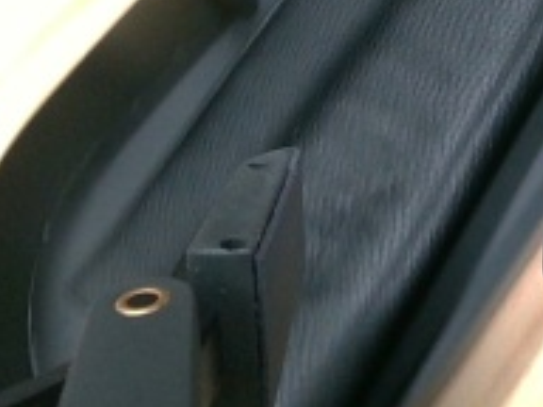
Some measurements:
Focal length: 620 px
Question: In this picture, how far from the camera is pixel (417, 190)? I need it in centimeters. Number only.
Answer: 16.4

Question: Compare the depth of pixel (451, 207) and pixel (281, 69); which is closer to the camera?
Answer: pixel (451, 207)

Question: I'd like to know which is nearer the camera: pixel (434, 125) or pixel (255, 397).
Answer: pixel (255, 397)

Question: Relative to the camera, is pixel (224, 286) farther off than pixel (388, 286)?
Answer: Nope

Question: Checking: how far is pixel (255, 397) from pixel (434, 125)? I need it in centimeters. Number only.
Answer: 11.1

